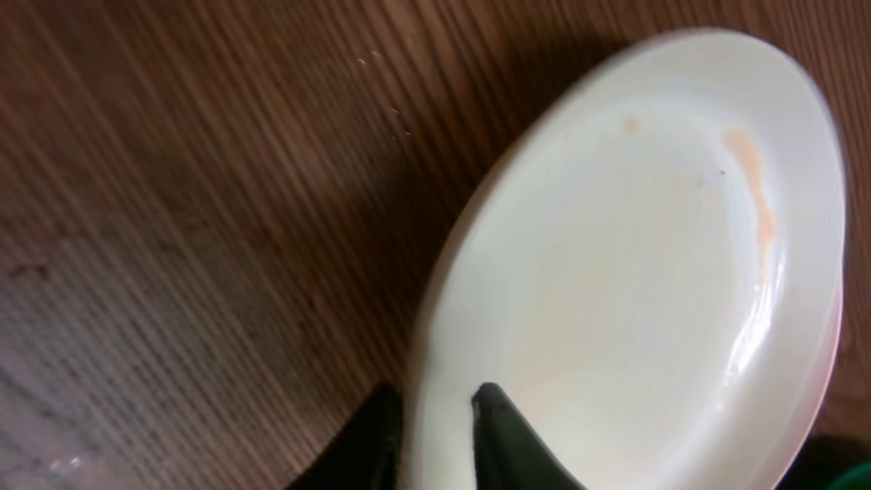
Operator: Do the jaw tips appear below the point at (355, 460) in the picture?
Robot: No.
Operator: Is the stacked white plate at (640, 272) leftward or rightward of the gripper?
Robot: Right.
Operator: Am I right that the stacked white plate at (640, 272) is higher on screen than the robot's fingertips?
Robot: Yes.
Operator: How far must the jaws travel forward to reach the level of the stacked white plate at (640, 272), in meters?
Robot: About 0.073 m.
